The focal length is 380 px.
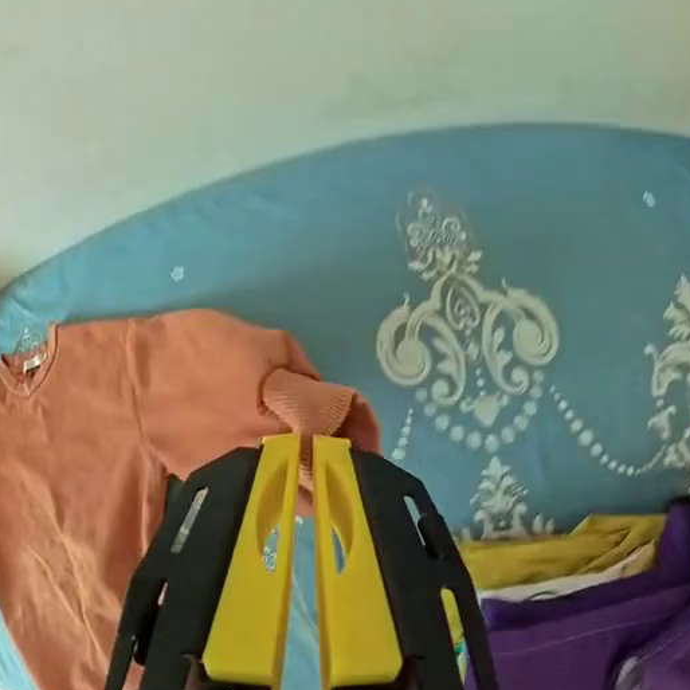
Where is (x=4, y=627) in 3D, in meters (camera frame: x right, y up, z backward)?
(-0.802, -0.599, -0.466)

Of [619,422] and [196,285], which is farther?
[196,285]

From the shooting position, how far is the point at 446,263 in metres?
0.542

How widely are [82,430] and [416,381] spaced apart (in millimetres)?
564

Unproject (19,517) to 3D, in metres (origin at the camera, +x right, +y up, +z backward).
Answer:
(-0.670, -0.309, -0.528)

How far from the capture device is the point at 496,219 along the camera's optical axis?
0.552 meters

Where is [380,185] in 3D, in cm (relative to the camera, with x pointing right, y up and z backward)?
(5.8, 25.3, -58.8)

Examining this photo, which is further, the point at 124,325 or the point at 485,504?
the point at 124,325

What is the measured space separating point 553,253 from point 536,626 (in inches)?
19.41

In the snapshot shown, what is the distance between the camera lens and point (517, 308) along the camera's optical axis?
514 millimetres

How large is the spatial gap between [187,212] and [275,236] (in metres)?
0.184

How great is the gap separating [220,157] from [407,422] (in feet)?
1.710

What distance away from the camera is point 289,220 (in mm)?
591

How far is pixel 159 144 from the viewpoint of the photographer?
530 millimetres

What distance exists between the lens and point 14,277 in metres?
0.676

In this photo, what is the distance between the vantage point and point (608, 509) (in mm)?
425

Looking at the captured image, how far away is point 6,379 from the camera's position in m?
0.597

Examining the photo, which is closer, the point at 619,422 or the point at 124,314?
the point at 619,422

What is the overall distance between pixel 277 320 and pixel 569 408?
0.430 metres

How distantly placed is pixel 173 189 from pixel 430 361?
0.537 meters

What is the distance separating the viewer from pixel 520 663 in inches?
8.95
